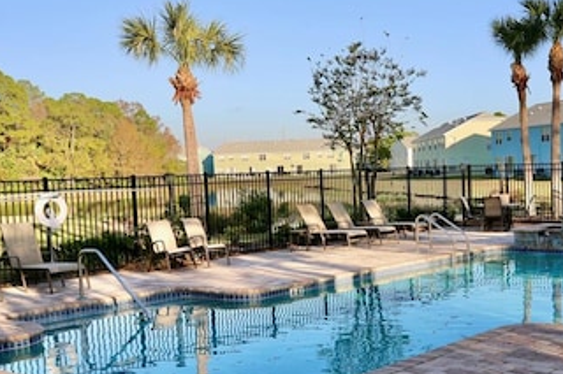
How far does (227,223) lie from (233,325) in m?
8.56

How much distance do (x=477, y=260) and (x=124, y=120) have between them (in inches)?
2532

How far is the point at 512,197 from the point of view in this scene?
83.7ft

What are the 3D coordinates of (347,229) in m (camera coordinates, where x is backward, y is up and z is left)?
(-16.59, -0.93, -1.46)

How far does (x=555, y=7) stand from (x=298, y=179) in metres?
10.9

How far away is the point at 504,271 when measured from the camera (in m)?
13.2

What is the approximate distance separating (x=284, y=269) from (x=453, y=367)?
291 inches

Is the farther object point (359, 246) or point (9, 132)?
point (9, 132)

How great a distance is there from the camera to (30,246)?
12.0 meters

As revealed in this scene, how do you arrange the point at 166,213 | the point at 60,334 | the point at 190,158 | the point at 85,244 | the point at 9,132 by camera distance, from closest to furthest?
the point at 60,334 < the point at 85,244 < the point at 166,213 < the point at 190,158 < the point at 9,132

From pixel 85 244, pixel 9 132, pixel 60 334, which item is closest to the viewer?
pixel 60 334

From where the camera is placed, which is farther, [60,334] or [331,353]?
[60,334]

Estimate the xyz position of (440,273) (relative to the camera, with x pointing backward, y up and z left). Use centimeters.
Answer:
(-1324, -155, -286)

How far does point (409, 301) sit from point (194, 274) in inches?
161

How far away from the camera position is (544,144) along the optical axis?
2288 inches

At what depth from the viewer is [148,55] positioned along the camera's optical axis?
21.5 meters

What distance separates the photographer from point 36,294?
37.6 feet

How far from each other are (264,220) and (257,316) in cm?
844

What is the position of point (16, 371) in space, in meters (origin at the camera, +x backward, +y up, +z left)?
(-7.90, -1.88, 2.64)

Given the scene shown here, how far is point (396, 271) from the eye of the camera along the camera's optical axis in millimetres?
12962

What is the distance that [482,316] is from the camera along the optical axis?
946cm

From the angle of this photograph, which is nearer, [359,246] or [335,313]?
[335,313]

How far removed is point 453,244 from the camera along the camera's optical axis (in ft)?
52.1
